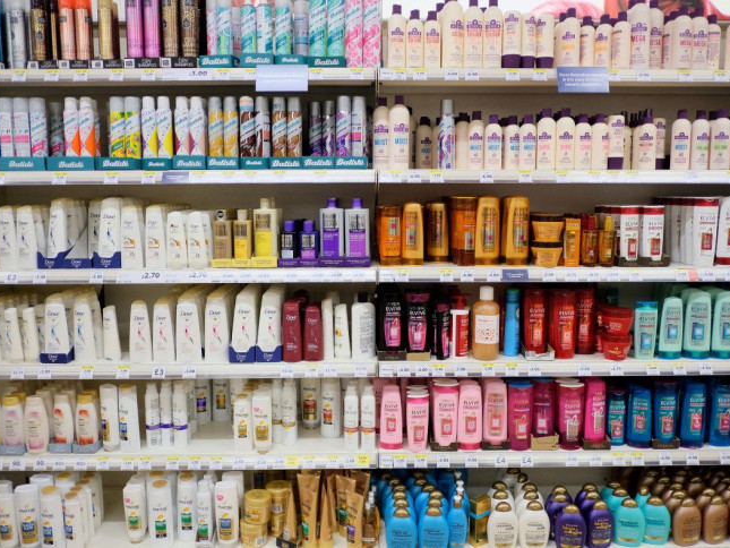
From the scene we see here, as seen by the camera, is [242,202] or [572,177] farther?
[242,202]

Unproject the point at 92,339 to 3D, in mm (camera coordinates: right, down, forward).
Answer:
(-1312, 313, 3041)

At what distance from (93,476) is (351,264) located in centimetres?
166

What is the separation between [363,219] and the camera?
2.97 m

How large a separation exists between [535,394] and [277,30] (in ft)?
6.98

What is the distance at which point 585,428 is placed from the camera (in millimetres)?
3093

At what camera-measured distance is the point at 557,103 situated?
3.41 meters

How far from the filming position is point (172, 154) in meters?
3.00

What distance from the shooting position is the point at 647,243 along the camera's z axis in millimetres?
3026

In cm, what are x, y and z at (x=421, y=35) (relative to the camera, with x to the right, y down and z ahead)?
(26, -110, 291)

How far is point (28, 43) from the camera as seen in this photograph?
298 cm

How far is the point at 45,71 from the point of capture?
114 inches

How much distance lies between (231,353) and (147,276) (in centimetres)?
53

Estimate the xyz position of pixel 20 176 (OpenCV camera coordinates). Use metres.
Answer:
(-1.60, -0.45, 2.94)

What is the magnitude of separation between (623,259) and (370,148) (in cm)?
134

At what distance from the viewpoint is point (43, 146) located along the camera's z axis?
2.99m

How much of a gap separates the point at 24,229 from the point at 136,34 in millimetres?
1054

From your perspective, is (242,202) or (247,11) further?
(242,202)

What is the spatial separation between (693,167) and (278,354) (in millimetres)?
2188

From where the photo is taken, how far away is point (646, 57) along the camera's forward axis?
2.96 meters
